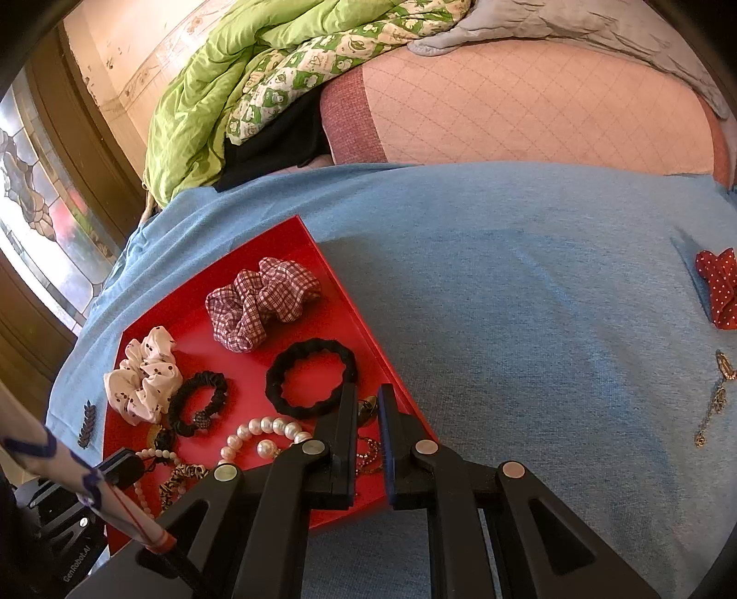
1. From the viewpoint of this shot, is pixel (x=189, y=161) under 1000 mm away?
yes
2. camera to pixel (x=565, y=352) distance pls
128 mm
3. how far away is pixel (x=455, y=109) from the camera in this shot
287 mm
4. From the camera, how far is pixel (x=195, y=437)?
162 mm
